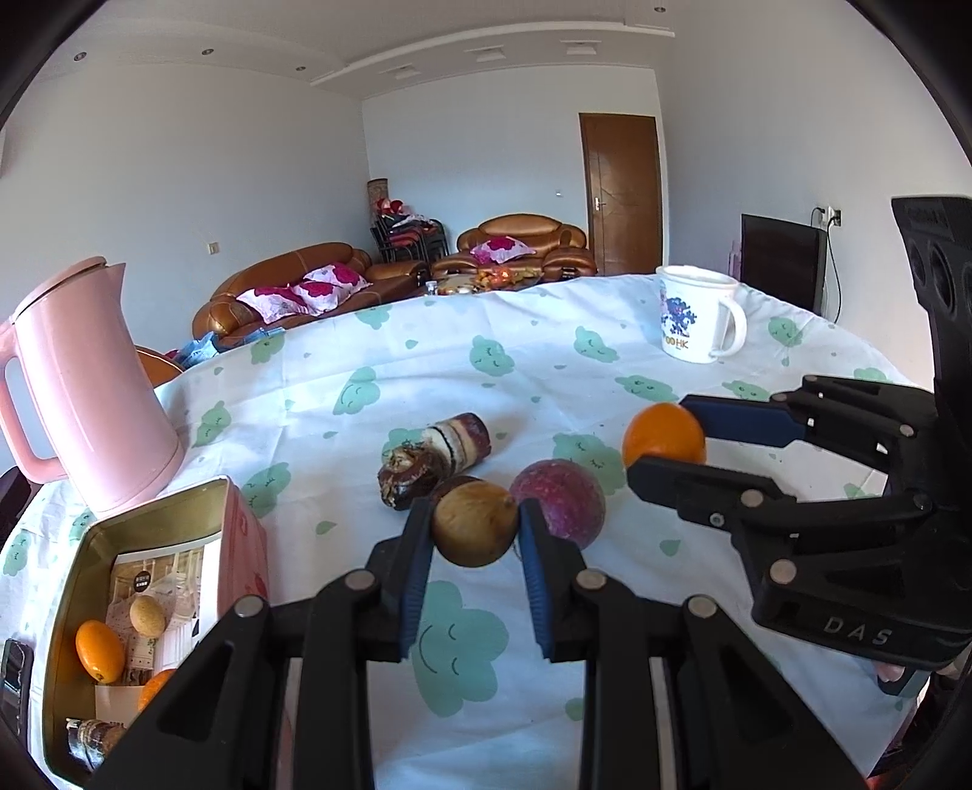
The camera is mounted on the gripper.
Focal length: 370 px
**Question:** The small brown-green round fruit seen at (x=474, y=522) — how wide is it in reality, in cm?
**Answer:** Roughly 2.6 centimetres.

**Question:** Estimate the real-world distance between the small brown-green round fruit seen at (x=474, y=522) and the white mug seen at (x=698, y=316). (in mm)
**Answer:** The distance is about 355 millimetres.

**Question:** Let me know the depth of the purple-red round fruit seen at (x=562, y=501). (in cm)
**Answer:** About 16.3 centimetres.

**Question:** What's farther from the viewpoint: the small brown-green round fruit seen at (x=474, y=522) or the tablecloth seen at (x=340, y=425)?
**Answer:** Probably the tablecloth.

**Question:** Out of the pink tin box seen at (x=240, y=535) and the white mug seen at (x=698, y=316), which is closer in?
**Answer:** The pink tin box is closer to the camera.

